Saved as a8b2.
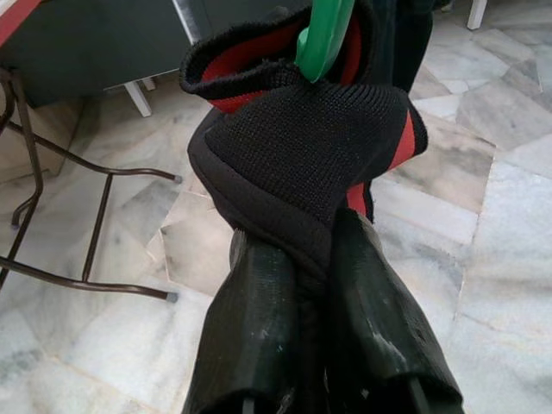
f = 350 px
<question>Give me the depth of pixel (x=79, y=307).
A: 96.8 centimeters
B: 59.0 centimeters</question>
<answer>A</answer>
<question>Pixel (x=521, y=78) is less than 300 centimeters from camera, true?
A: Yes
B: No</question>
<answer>A</answer>
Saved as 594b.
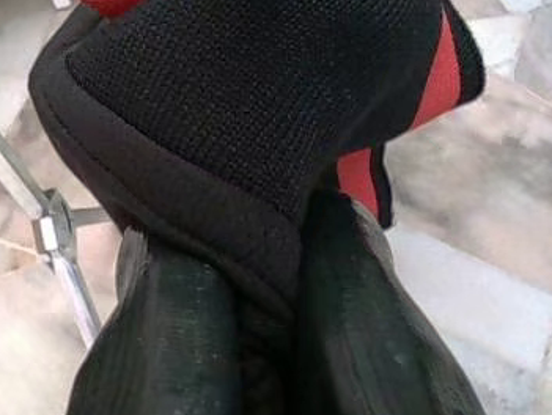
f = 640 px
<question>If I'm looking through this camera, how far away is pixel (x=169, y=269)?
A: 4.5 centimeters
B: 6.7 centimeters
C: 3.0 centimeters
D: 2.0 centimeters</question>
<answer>B</answer>
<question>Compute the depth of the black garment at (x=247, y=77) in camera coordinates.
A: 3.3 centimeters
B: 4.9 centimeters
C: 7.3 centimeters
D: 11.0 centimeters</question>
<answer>C</answer>
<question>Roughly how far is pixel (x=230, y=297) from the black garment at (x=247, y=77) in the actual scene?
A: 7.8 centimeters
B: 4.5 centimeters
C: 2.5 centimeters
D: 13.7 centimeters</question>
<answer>C</answer>
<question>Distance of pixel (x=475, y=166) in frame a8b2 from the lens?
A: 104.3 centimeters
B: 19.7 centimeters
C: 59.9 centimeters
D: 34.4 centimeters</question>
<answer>A</answer>
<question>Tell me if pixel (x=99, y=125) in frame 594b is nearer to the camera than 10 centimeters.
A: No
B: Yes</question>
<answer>B</answer>
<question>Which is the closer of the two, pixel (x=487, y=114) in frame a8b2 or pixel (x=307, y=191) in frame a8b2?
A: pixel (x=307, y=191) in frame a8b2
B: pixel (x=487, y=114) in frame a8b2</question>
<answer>A</answer>
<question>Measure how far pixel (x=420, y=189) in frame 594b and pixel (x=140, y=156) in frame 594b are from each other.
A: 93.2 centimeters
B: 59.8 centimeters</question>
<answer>A</answer>
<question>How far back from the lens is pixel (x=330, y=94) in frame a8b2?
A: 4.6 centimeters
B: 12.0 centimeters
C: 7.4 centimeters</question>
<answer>C</answer>
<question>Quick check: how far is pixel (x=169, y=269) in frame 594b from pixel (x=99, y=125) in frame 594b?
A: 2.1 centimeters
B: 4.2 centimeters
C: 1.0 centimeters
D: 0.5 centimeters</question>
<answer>A</answer>
